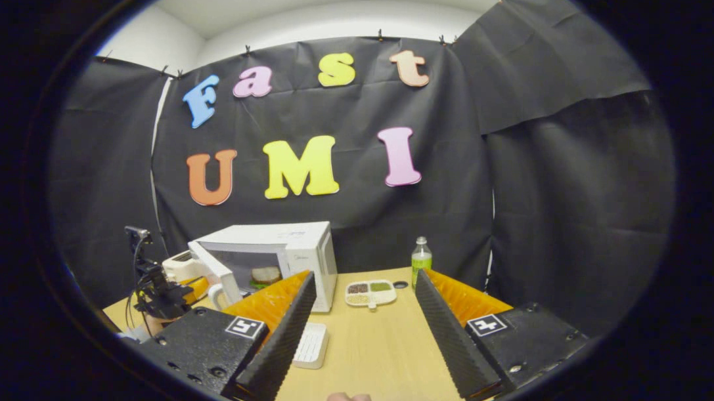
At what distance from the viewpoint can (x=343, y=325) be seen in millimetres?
468

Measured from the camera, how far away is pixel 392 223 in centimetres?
90.4

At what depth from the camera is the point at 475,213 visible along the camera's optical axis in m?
0.85

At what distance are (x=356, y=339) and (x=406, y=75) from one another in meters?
1.23

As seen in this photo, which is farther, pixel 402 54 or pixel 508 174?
pixel 402 54

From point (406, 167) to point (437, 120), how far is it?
305 millimetres

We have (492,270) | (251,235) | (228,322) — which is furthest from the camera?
(492,270)

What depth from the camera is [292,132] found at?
0.93m

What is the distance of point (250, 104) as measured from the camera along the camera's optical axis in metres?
0.86

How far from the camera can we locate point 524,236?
0.62 meters

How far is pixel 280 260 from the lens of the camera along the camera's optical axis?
19.90 inches

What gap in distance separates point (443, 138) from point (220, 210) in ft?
3.73

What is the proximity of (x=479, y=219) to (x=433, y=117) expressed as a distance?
0.58 meters

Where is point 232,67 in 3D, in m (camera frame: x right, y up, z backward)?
(-0.710, 0.839, -0.789)

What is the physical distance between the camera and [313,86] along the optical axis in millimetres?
900

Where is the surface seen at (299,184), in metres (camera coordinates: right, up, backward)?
(-0.262, 0.084, -0.932)

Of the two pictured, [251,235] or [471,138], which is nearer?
[251,235]

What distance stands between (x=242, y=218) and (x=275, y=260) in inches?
12.55

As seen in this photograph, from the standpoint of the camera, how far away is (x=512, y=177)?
67.7 cm

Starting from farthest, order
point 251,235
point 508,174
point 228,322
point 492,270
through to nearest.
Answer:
point 492,270 > point 508,174 > point 251,235 > point 228,322

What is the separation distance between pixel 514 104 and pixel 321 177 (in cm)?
91.9

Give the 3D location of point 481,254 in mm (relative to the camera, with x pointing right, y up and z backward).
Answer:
(597, -306, -856)

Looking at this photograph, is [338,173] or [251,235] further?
[338,173]
